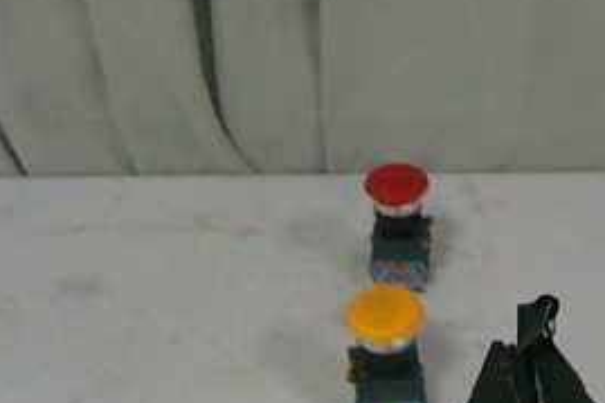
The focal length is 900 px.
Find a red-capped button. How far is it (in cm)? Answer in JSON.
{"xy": [396, 185], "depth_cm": 52.7}
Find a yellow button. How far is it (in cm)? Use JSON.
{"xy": [387, 314], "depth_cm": 43.2}
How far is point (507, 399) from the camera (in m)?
0.09
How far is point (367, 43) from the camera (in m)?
0.58
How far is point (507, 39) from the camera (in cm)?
57.8
